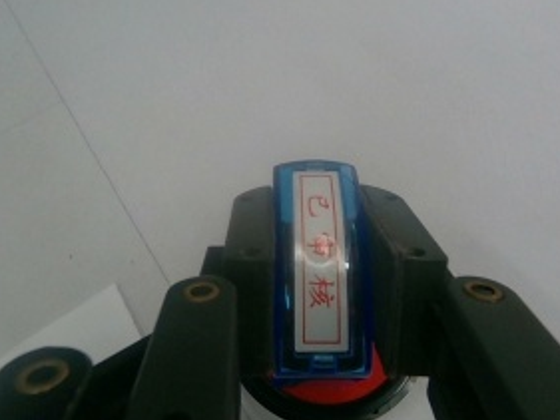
Estimate how far from the lens the narrow blue stamp at column 323, row 267 is.
=> 8.5 cm
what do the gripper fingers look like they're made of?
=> They look like black plastic, with brass-coloured metal rings at the joints.
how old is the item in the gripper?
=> Can't tell from the photo.
Camera distance of the surface at column 48, row 261?
=> 17.4 cm
Which sits closer to the camera, the surface at column 154, row 211 or the surface at column 365, row 42, in this frame?
=> the surface at column 154, row 211
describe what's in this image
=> A black robot gripper holds a narrow blue stamp with a red-lettered white label, above a pale grey-white surface with the corner of something white at lower left.
